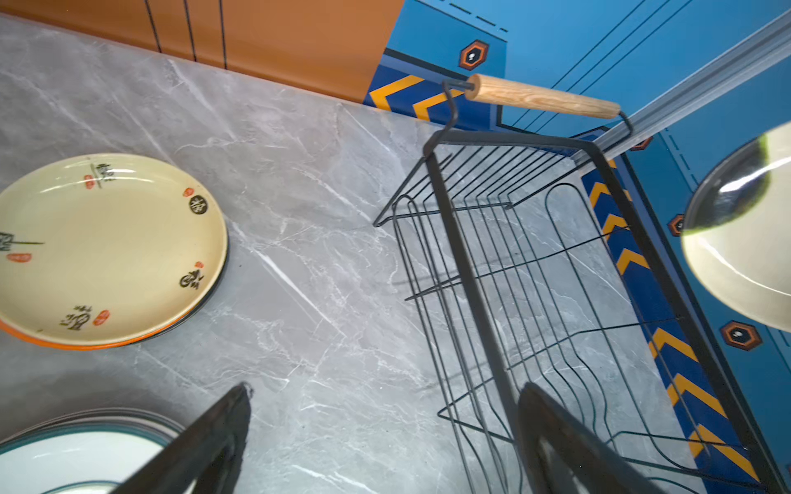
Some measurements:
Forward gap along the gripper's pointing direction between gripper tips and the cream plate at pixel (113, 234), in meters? Around 0.162 m to go.
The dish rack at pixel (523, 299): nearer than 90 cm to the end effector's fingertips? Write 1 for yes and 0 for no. 1
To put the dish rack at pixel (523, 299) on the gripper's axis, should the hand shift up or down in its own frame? Shift down.
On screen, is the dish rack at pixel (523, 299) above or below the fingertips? In the image, the dish rack at pixel (523, 299) is above the fingertips.
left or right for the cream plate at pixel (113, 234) I'd say left.
